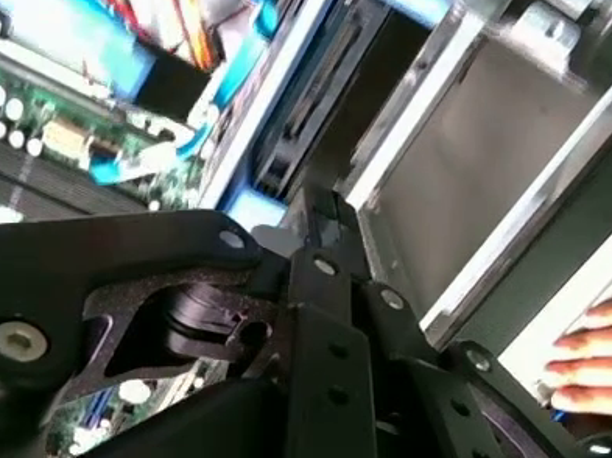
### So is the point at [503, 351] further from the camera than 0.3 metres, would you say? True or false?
false

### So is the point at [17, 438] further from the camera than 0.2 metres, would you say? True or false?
false

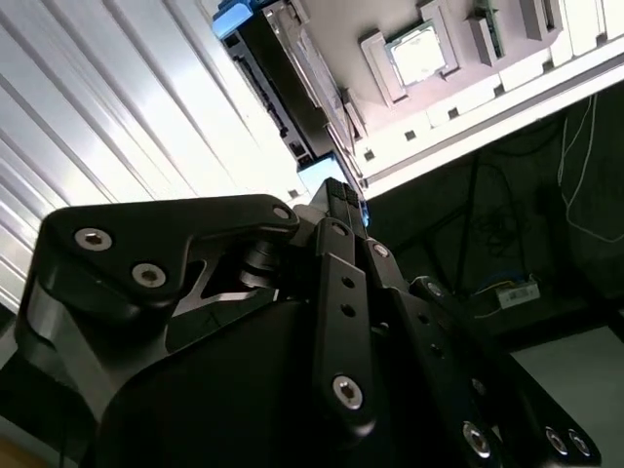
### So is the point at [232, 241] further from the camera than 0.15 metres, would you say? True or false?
false

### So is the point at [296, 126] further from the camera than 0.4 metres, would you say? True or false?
false

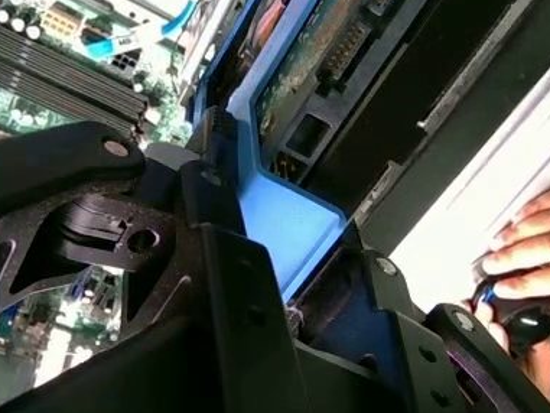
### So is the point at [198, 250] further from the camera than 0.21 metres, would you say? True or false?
false

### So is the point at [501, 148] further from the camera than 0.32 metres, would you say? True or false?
true

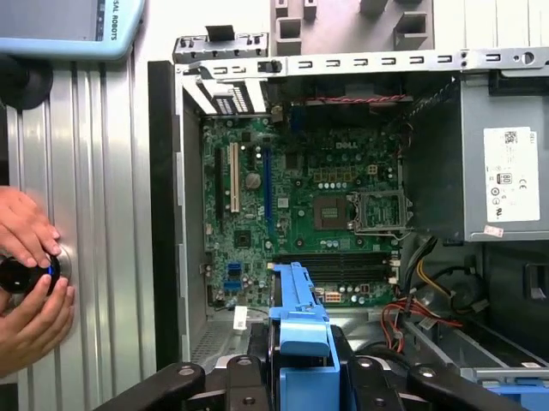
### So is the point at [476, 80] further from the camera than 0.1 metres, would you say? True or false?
true

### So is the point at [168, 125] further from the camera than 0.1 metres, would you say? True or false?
true

